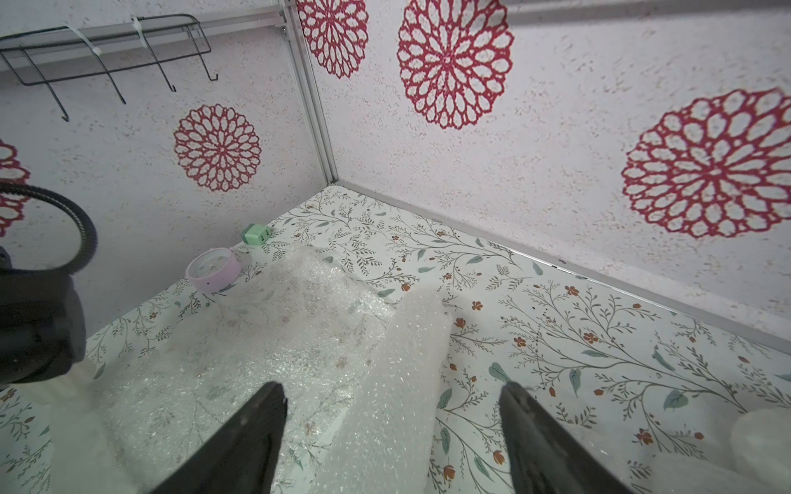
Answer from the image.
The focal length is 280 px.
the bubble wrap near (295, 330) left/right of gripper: left
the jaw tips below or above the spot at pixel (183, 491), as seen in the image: above
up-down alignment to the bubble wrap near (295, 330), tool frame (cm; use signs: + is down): 22
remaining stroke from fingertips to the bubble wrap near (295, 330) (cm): 27
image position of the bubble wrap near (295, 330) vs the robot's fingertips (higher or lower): higher
